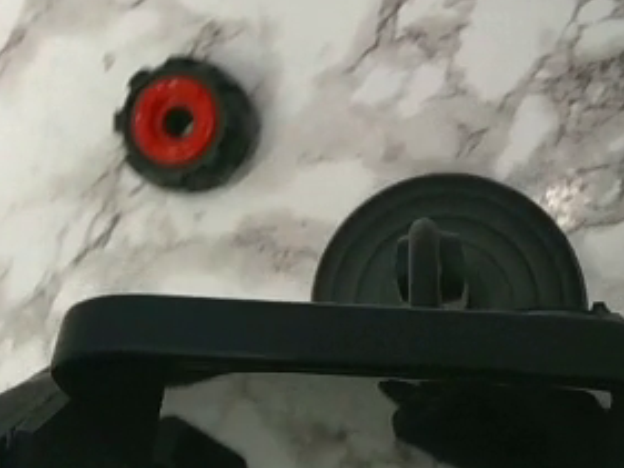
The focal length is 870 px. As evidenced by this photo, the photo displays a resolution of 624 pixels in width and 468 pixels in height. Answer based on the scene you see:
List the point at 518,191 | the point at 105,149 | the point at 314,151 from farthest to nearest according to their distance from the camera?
the point at 105,149 > the point at 314,151 > the point at 518,191

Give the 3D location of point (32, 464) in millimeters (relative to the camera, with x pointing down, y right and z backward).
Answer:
(25, -30, -99)

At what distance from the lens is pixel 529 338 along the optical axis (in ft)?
0.305

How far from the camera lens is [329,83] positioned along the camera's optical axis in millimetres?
386

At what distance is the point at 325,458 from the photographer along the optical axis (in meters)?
0.123

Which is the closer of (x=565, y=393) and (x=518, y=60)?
(x=565, y=393)

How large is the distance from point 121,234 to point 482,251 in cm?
16.7

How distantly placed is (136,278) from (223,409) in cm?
30.2

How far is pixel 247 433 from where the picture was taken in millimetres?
117

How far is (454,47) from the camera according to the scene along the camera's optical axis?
37.3cm

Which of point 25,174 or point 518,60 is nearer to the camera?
point 518,60

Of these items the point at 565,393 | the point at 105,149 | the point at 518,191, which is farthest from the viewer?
the point at 105,149

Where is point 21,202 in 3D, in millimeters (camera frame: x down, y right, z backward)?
(-15, -133, -420)

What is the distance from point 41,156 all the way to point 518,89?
22.1 centimetres

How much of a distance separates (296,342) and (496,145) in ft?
0.943

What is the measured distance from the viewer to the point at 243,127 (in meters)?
0.372

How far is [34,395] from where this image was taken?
0.109 meters

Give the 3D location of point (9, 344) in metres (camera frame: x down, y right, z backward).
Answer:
(0.051, -0.137, -0.417)

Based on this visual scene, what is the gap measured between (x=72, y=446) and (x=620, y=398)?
2.57 inches

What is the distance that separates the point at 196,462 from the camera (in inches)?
5.09

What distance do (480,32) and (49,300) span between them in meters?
0.228

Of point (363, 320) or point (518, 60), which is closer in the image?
point (363, 320)

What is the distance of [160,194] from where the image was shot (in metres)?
0.403
